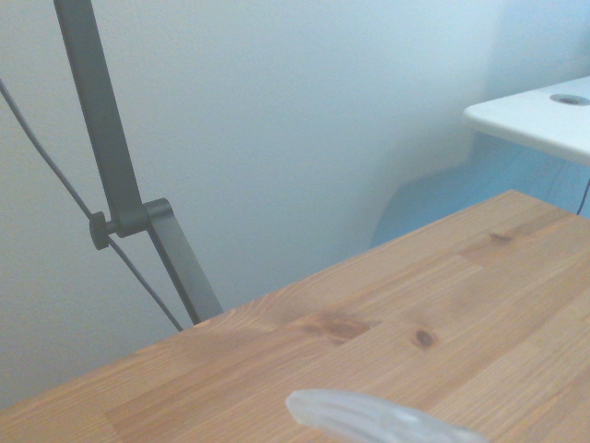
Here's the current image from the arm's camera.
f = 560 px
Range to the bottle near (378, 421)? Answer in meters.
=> Around 0.358 meters.
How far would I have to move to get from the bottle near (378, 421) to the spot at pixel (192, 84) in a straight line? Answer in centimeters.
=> Around 47.4 centimeters.
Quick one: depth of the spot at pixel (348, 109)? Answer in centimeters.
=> Around 86.0 centimeters.
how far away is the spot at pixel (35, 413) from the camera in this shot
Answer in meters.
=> Around 0.356 meters.
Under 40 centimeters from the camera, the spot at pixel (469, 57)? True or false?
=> False.
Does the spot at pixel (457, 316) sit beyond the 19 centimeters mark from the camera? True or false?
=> True.
